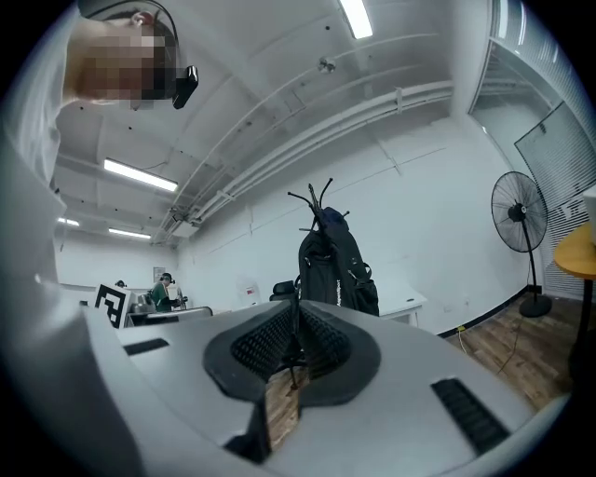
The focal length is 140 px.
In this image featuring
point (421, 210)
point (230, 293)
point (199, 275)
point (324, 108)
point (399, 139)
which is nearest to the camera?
point (421, 210)

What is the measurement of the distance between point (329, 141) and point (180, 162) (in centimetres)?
282.0

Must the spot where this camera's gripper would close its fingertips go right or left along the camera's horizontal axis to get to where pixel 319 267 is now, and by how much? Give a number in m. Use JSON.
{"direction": "right", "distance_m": 0.101}

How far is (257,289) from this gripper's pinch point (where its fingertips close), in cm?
228.7

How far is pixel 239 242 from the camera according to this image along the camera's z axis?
8.440 ft

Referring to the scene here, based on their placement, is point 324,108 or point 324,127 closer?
point 324,127

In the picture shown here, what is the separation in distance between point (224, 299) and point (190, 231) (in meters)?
2.090

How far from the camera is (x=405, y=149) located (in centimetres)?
142.2

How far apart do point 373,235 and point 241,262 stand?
2.196 meters

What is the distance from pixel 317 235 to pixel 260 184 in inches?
89.61

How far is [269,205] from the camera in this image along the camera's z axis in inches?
93.24

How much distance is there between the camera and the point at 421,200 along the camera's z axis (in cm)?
129.1

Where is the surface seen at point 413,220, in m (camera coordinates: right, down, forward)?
(1.294, -0.172, 1.321)

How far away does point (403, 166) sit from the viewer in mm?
1425

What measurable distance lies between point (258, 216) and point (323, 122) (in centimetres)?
177.0

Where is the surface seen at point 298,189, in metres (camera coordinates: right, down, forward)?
(0.008, -0.723, 2.143)

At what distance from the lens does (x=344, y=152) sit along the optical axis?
1.860 metres

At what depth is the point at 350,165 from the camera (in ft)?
5.856

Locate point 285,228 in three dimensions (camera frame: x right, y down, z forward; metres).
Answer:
(-0.191, -0.106, 2.134)

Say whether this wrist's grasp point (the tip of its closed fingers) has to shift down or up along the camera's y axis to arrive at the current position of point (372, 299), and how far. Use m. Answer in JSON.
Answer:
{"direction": "down", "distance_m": 0.189}

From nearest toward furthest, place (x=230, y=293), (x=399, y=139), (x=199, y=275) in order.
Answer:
(x=399, y=139), (x=230, y=293), (x=199, y=275)

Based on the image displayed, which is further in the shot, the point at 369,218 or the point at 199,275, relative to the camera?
the point at 199,275

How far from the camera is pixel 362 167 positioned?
1.698 meters

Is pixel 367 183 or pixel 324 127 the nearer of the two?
pixel 324 127

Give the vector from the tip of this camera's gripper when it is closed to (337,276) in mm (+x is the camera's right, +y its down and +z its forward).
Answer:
(165, 109, 430)

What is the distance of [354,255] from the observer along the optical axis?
56.3cm

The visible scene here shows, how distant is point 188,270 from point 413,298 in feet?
16.727
